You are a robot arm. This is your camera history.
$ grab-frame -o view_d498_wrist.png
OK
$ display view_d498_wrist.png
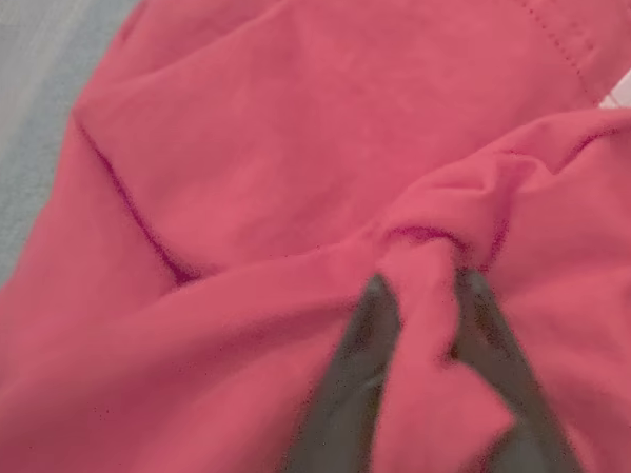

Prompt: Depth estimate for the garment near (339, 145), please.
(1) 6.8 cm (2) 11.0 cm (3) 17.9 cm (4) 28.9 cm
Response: (2) 11.0 cm

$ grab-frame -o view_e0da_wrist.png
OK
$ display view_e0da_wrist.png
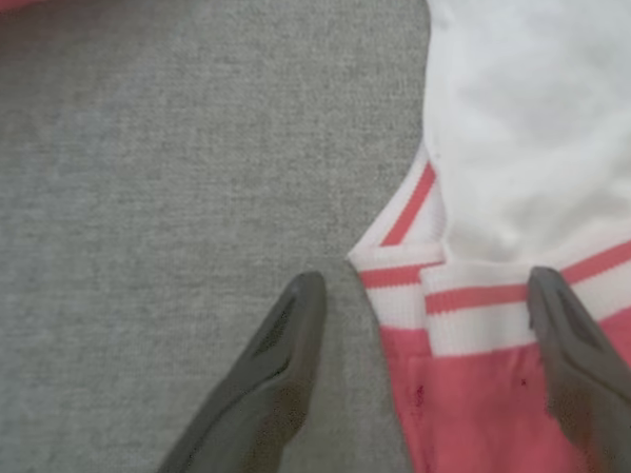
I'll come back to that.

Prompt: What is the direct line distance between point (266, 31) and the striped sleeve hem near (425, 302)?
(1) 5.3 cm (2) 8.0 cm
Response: (2) 8.0 cm

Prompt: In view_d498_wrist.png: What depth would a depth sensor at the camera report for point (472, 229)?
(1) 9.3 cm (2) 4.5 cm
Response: (1) 9.3 cm

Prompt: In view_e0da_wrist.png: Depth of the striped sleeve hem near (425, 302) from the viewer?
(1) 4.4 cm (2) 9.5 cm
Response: (2) 9.5 cm

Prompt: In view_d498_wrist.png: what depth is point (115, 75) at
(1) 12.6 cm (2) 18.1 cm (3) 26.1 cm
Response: (1) 12.6 cm

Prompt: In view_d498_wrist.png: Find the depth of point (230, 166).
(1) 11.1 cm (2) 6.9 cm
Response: (1) 11.1 cm

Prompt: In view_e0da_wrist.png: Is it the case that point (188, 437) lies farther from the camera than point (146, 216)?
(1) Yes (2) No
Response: (2) No

